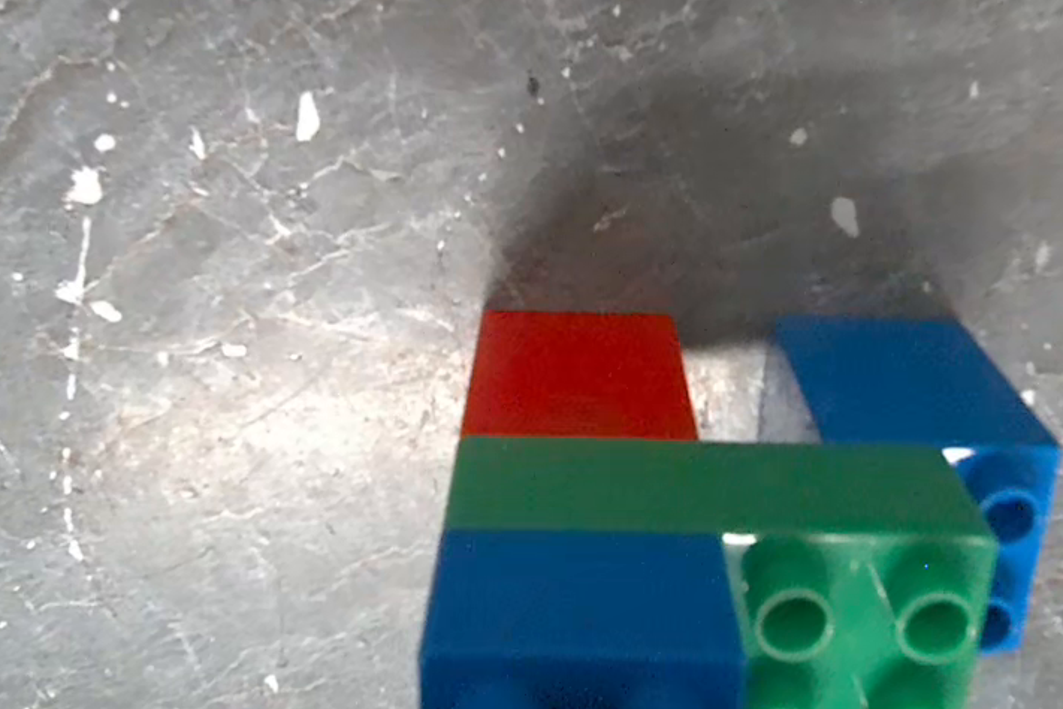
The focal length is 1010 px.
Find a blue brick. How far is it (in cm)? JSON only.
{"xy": [579, 615], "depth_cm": 10.2}
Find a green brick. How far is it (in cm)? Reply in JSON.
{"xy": [858, 540], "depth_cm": 11.5}
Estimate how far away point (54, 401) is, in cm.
17.3
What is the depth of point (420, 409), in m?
0.174
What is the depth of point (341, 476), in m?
0.179
